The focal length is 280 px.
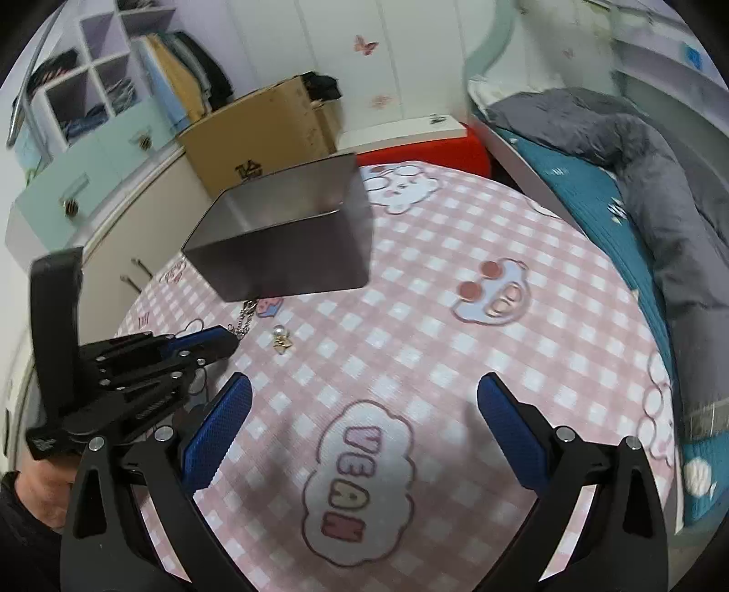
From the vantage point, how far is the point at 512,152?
88.2 centimetres

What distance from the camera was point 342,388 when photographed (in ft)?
0.526

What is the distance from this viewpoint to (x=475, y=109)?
1150mm

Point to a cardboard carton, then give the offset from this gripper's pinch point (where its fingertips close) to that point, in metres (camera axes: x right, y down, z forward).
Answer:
(260,132), offset (-0.341, -0.576, 0.639)

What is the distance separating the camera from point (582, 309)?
0.146 metres

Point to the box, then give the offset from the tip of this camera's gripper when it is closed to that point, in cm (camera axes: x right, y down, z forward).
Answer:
[292,246], offset (-4.8, -6.9, 4.8)

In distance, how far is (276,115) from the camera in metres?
0.730

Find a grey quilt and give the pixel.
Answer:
[638,150]

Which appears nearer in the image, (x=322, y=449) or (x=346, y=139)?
(x=322, y=449)

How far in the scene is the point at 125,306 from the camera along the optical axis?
0.561 m

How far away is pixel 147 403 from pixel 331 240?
0.479 feet

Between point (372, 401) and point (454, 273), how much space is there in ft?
0.344

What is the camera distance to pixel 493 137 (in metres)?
1.029

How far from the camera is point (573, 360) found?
0.424 ft

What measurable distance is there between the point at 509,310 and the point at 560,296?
4.1cm

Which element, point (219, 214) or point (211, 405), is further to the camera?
point (219, 214)

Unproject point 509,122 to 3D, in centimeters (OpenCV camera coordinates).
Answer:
(61.7, -73.8, 90.4)

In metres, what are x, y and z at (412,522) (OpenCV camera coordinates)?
(0.024, 0.110, 0.103)

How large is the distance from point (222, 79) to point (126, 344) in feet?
4.784
